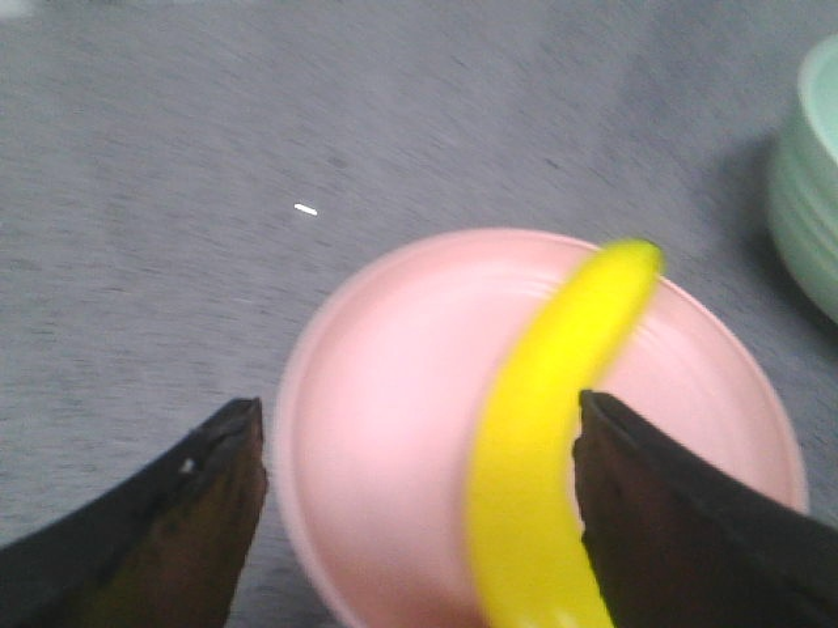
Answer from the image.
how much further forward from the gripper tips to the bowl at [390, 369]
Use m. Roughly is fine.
Roughly 0.15 metres ahead of the tips.
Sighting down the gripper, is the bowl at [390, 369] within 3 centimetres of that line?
No.
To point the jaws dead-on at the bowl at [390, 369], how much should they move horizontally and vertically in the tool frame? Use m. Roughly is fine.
It's 0.01 metres left and 0.06 metres down.
